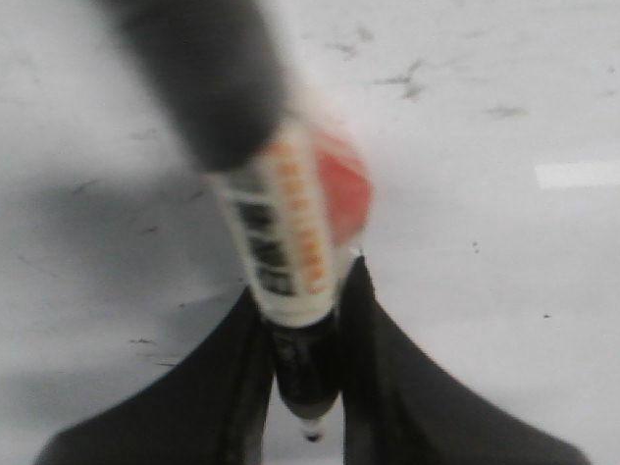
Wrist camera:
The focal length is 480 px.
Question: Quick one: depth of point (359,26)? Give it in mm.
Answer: Roughly 79mm.

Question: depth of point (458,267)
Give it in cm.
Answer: 11.6cm.

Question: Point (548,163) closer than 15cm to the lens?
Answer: Yep

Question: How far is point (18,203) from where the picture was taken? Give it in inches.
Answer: Around 4.2in.

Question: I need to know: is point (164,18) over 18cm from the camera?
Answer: Nope

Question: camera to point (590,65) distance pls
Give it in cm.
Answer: The camera is 8.2cm from point (590,65).

